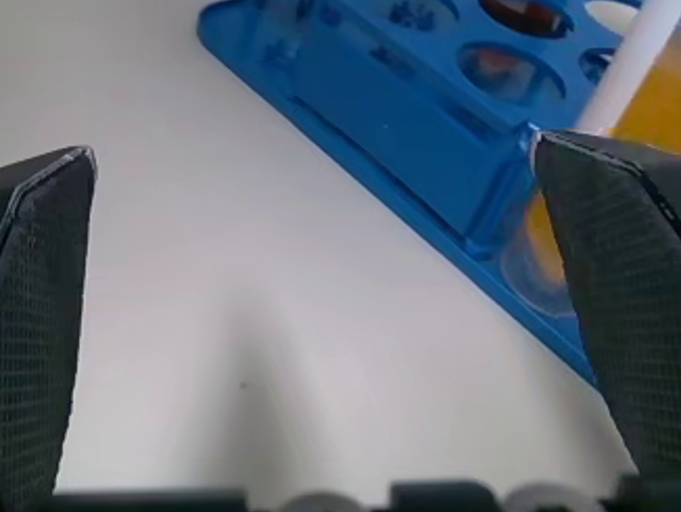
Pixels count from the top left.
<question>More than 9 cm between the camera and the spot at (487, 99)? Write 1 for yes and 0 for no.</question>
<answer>1</answer>
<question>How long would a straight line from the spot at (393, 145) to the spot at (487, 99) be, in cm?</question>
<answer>3.1</answer>
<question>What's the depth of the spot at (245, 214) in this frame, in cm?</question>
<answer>21.0</answer>
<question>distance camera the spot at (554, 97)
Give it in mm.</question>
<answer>210</answer>
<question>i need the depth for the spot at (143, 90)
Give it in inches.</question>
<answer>9.1</answer>
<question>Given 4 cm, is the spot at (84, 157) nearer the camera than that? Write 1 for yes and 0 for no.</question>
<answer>0</answer>
